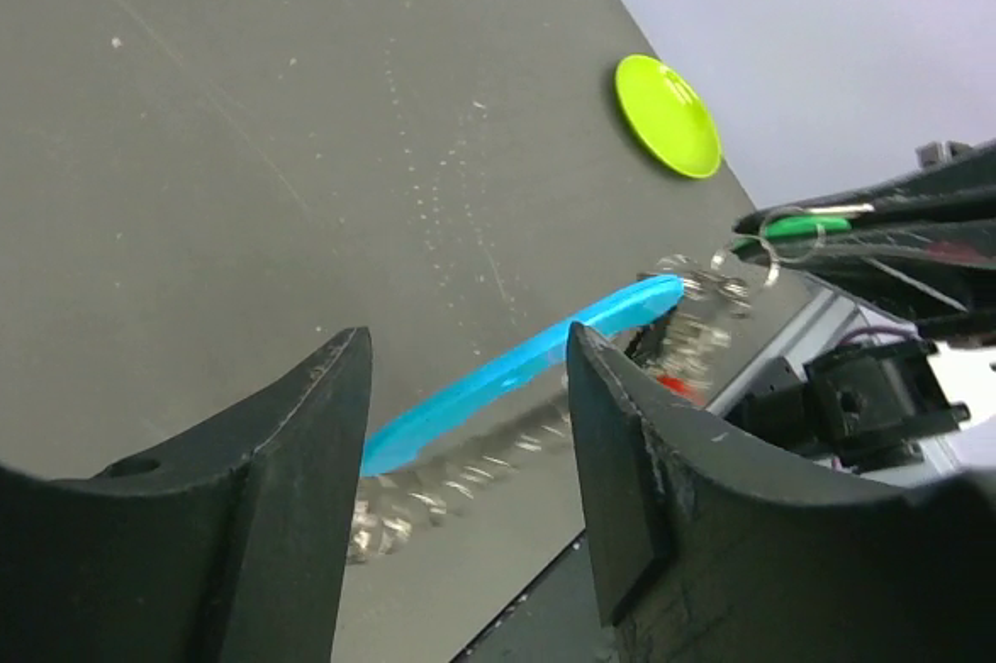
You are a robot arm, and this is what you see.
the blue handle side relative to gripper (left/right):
Right
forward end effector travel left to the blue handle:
1.7 in
